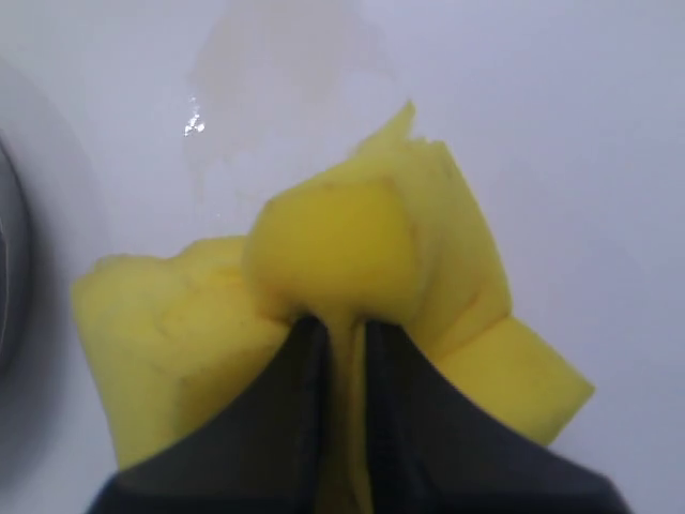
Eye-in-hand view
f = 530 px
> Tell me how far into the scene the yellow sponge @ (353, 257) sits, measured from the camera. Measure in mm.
107 millimetres
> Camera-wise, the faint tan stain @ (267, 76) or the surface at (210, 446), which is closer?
the surface at (210, 446)
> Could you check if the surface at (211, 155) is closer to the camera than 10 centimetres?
no
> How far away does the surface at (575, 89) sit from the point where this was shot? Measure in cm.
18.5 centimetres
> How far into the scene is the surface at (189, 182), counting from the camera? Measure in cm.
22.4 centimetres
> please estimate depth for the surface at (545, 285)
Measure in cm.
19.0 centimetres
